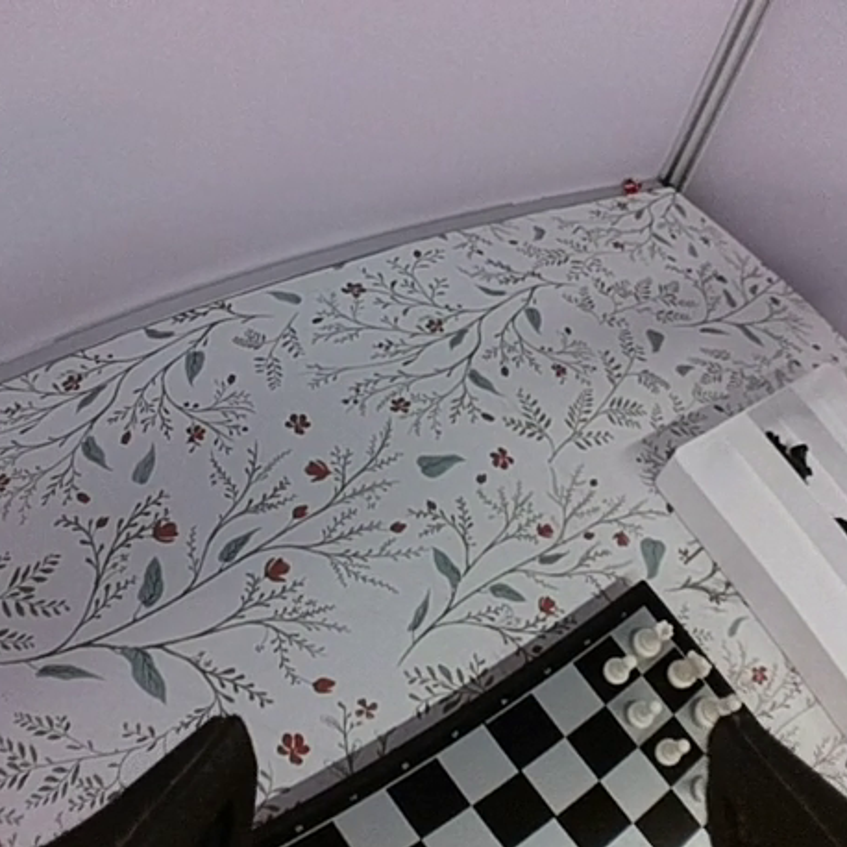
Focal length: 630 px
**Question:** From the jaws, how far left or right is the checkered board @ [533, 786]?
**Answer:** 1.1 inches right.

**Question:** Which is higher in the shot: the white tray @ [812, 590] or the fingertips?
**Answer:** The white tray @ [812, 590].

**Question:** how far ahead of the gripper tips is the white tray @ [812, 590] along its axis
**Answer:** 10.8 inches.

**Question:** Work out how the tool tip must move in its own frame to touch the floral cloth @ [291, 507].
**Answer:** 4.6 inches left; 4.6 inches down; 10.2 inches forward.

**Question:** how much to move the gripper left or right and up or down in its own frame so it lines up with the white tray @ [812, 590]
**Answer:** 10.1 inches right; 8.1 inches down.

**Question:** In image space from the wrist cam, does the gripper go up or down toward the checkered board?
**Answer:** Down.

